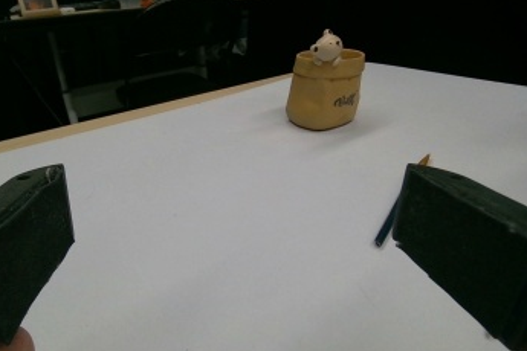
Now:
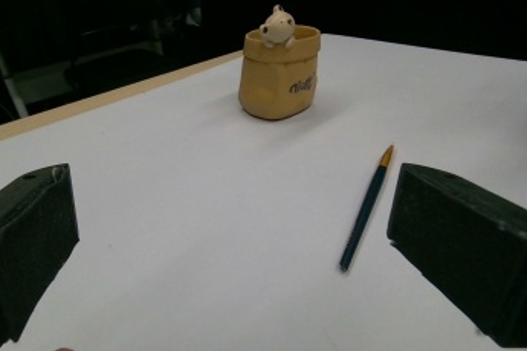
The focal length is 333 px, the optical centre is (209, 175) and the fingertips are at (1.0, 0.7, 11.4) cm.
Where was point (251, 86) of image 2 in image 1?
[298, 98]
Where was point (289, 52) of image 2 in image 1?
[335, 70]
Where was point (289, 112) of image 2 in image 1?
[332, 124]
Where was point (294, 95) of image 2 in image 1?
[337, 108]
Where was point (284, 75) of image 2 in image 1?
[330, 90]
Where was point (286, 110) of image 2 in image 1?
[329, 122]
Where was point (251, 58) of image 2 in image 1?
[300, 74]
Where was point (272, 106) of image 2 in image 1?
[317, 117]
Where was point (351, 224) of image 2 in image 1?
[380, 224]
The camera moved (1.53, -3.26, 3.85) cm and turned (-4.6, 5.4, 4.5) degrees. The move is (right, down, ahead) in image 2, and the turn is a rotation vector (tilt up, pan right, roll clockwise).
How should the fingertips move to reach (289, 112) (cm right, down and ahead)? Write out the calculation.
In image 1: (332, 124)
Lens distortion: small
With the camera's turn undone = (332, 124) rotated by (4.6, -5.4, -4.5) degrees = (294, 90)
Shift in y = 90 - 112 = -22 px
Pixels from centre = 90 - 175 = -85 px
Depth = (focal length · move down - pixels from centre · move ahead) / shift = (333 · (-3.26) - (-85) · 3.85) / (-22) = (-1085.58 - (-327.25)) / (-22) = -758.33 / (-22) = 34.5 cm
Right of the camera = (x - centre x) · depth / focal length = (289 - 209) · 34.5 / 333 = 8.3 cm
Down from the camera = (y - centre y) · depth / focal length = (112 - 175) · 34.5 / 333 = -6.5 cm
From the fingertips = (right, down, depth) - fingertips = (8.3, -6.5, 34.5) - (1.0, 0.7, 11.4) = (7.3, -7.2, 23.1) cm
Between the fingers? no
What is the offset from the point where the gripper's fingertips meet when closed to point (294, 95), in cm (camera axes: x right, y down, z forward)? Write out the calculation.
In image 1: (337, 108)
Lens distortion: small
With the camera's turn undone = (337, 108) rotated by (4.6, -5.4, -4.5) degrees = (298, 74)
Shift in y = 74 - 95 = -21 px
Pixels from centre = 74 - 175 = -101 px
Depth = (focal length · move down - pixels from centre · move ahead) / shift = (333 · (-3.26) - (-101) · 3.85) / (-21) = (-1085.58 - (-388.85)) / (-21) = -696.73 / (-21) = 33.2 cm
Right of the camera = (x - centre x) · depth / focal length = (294 - 209) · 33.2 / 333 = 8.5 cm
Down from the camera = (y - centre y) · depth / focal length = (95 - 175) · 33.2 / 333 = -8.0 cm
From the fingertips = (right, down, depth) - fingertips = (8.5, -8.0, 33.2) - (1.0, 0.7, 11.4) = (7.5, -8.7, 21.8) cm
Between the fingers? no
